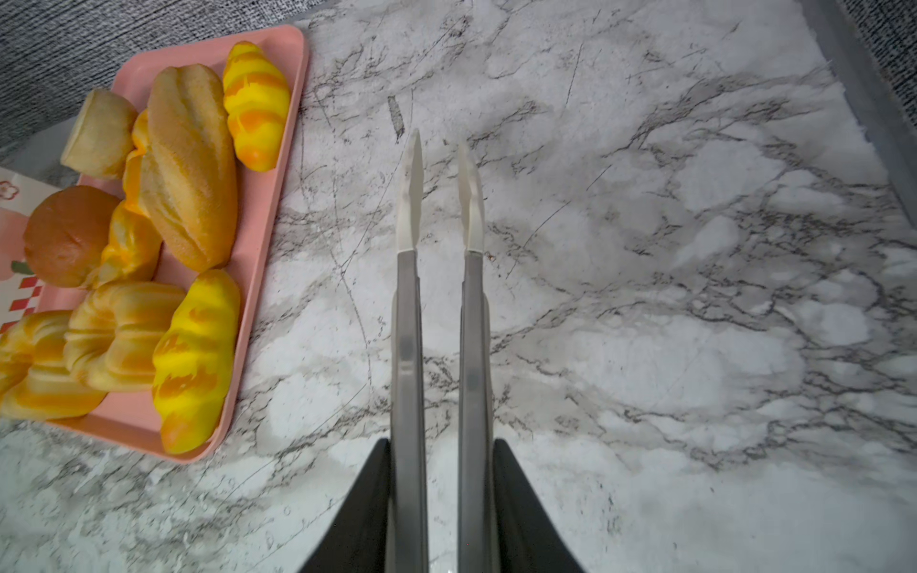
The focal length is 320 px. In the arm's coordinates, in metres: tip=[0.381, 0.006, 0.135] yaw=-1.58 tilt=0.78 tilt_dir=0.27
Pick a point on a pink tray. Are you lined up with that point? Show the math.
Pink tray: pixel (125, 422)
Where the gripper would land if lowered vertically: (441, 458)
Offset right in the picture ≈ -0.322 m
Offset up in the picture ≈ -0.018 m (measured parallel to the ground, though from here the point appears above the landing spot)
Picture right, in the arm's axes = (cos(yaw), sin(yaw)) = (cos(-1.58), sin(-1.58)) = (-0.009, -1.000)
Picture up, in the arm's axes = (-sin(yaw), cos(yaw)) = (1.000, -0.009)
Move = offset right × picture right + offset up × picture up = -0.322 × (-0.009, -1.000) + (-0.018) × (1.000, -0.009) = (-0.015, 0.322) m
Target = tip + move = (0.381, 0.006) + (-0.015, 0.322) = (0.366, 0.328) m
Length of the move = √((-0.015)² + 0.322²) = 0.322 m
Lined up (within 0.02 m)? 0.322 ≥ 0.02, so no
